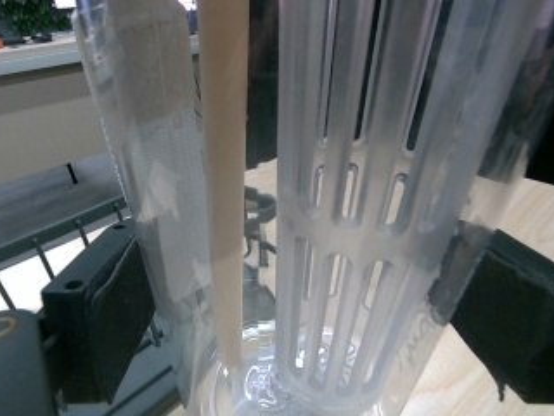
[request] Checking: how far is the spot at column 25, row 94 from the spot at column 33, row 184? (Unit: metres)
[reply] Estimated: 0.980 metres.
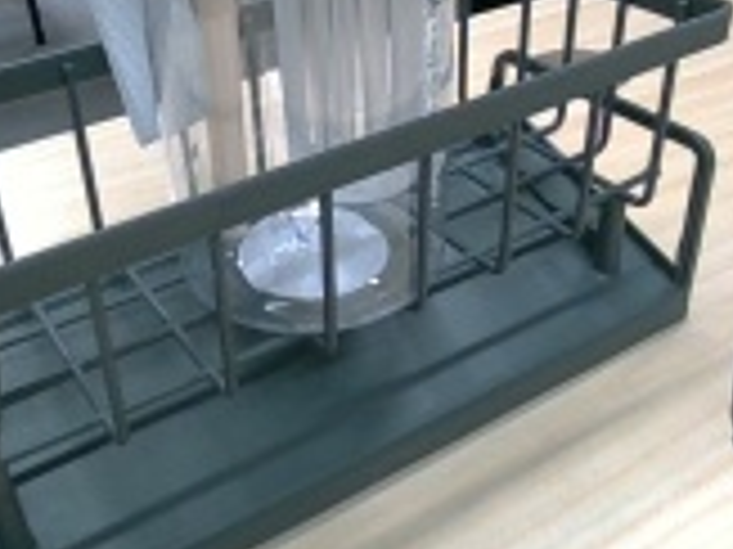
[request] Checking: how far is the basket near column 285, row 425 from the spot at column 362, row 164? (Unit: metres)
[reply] Estimated: 0.081 metres.
